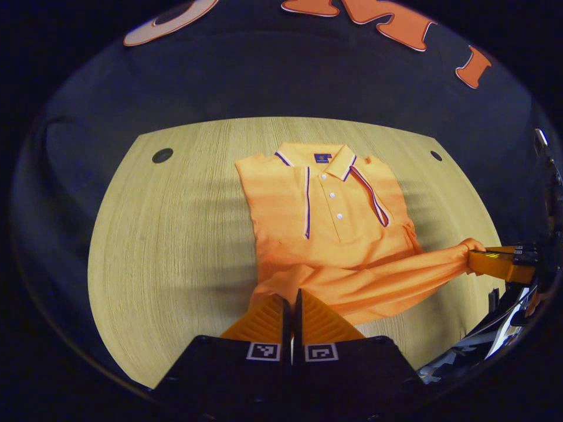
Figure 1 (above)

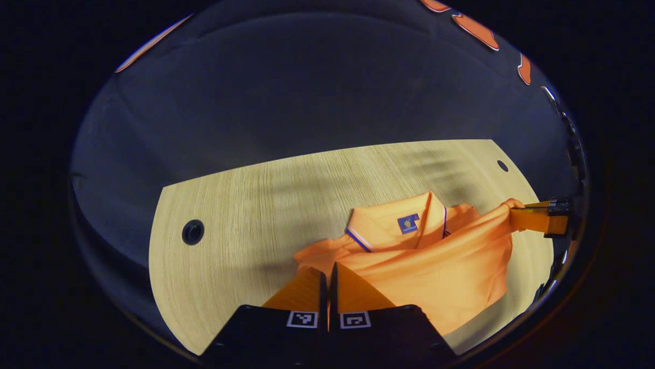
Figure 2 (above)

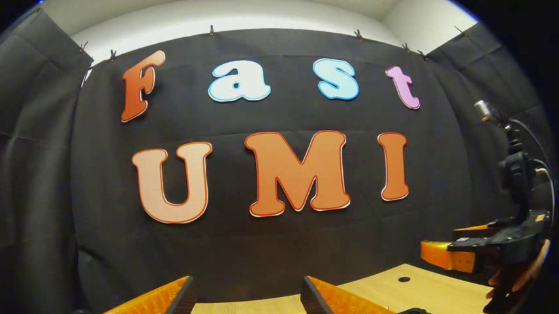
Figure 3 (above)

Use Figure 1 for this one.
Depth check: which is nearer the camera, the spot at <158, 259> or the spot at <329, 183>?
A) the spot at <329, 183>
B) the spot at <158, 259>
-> B
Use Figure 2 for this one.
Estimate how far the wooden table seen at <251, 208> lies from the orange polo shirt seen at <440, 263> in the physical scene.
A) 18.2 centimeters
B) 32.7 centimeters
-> B
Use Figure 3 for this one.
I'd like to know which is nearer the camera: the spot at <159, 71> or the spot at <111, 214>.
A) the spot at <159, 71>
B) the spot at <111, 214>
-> B
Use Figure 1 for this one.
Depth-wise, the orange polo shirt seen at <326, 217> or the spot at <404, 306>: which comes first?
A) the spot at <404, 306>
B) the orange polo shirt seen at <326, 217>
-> A
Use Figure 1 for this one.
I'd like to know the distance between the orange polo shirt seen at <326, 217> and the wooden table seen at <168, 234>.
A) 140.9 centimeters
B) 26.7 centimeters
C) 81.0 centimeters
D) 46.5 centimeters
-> B
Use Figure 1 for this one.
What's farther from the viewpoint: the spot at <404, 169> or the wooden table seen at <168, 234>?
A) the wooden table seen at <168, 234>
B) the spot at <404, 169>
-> B
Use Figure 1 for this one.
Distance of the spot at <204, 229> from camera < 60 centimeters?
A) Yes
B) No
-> A
